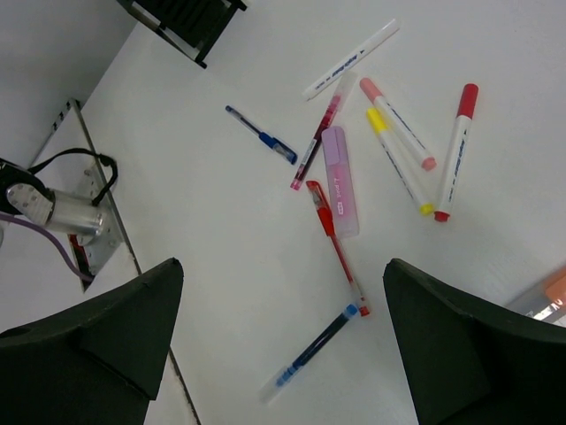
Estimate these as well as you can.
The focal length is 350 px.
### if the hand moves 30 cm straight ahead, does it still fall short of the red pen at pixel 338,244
No.

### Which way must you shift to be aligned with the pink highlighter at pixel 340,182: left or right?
I'd say right.

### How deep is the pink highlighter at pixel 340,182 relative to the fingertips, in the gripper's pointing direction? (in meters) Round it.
0.17 m.

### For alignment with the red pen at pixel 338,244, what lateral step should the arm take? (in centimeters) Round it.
5 cm to the right.

